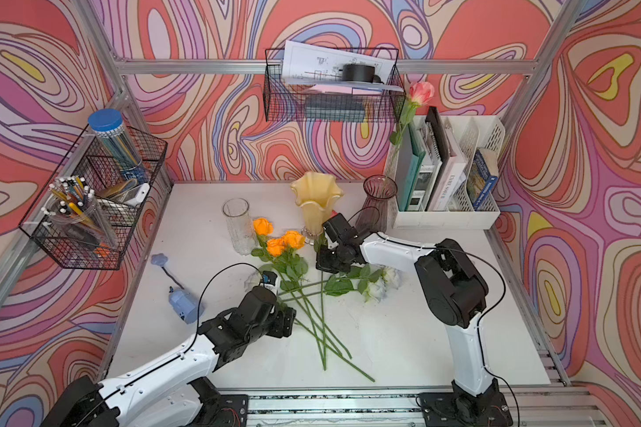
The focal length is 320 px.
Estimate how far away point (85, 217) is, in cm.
62.8
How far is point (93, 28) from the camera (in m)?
0.811
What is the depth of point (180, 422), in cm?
60.4
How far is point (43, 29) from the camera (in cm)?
67.5
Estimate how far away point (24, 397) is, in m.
0.627
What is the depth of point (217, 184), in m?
1.244
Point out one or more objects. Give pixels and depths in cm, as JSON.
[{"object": "white printed paper sheets", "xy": [301, 62], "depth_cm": 86.9}, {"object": "white book", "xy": [454, 170], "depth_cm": 91.6}, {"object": "clear cup of pens", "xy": [71, 202], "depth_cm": 57.5}, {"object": "black tape roll", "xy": [363, 73], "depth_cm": 83.7}, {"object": "blue small box", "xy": [480, 183], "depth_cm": 103.0}, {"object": "black wire pen basket", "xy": [88, 215], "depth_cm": 63.1}]
